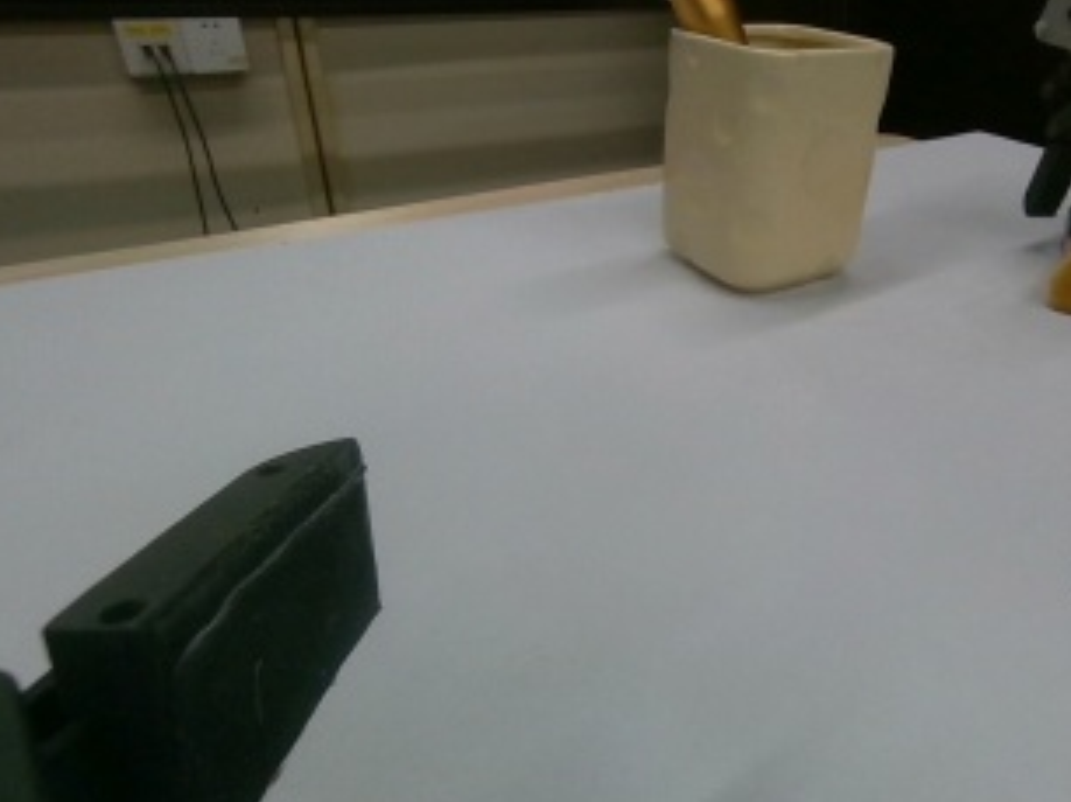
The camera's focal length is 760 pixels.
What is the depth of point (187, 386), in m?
0.281
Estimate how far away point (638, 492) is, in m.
0.243
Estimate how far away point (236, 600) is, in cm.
6.5
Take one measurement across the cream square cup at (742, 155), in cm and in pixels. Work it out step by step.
Actual size ≈ 9.9 cm
Endpoints: (665, 152), (874, 162)
Size in pixels = √((874 − 665)² + (162 − 152)²) = 209 px
